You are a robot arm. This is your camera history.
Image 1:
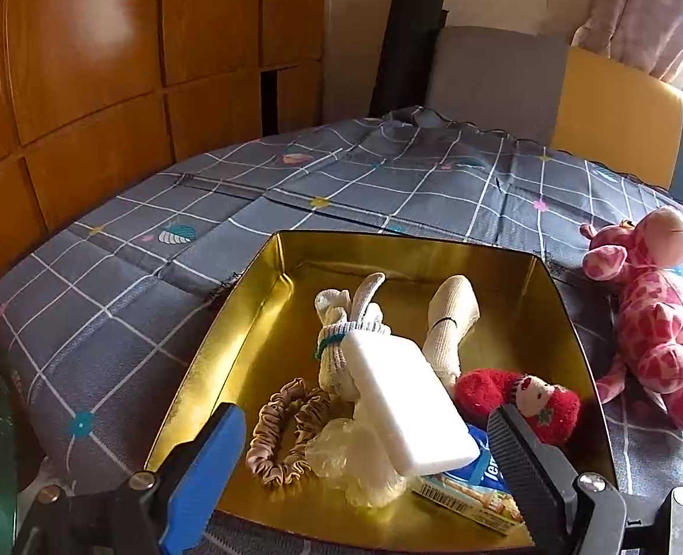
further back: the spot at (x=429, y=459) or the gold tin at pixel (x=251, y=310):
the gold tin at pixel (x=251, y=310)
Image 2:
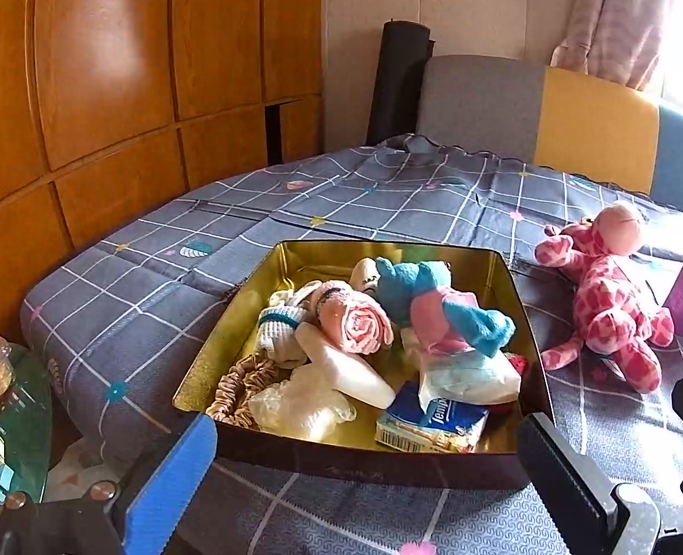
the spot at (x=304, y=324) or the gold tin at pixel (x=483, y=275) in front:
the spot at (x=304, y=324)
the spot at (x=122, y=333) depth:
380 mm
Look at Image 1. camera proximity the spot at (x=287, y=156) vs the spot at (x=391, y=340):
the spot at (x=391, y=340)
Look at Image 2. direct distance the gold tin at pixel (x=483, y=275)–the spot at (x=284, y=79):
1121 mm
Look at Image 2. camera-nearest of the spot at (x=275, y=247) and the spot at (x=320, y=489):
the spot at (x=320, y=489)
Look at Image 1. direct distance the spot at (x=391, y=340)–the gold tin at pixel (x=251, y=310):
151 mm
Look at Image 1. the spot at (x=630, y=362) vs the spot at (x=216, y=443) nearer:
the spot at (x=216, y=443)
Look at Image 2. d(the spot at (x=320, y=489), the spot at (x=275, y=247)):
294 mm
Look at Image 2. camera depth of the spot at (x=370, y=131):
1224 mm
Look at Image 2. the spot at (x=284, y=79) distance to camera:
1180 mm
